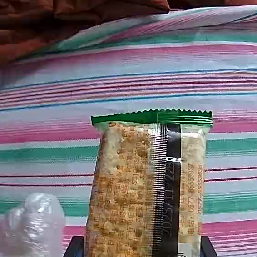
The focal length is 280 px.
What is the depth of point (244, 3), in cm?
38.0
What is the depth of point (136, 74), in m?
0.246
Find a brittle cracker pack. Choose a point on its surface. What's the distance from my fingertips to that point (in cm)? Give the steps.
Where the fingertips would meet: at (141, 244), depth ≈ 12.9 cm
Brittle cracker pack: at (148, 214), depth ≈ 11.0 cm
Ahead = object depth - fingertip depth = 11.0 - 12.9 = -1.9 cm
Right of the fingertips ≈ 0.3 cm
Down from the fingertips ≈ -1.8 cm
Total distance = sqrt(ahead^2 + right^2 + down^2) = sqrt((-1.9)^2 + 0.3^2 + (-1.8)^2) = 2.6 cm
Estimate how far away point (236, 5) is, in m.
0.378
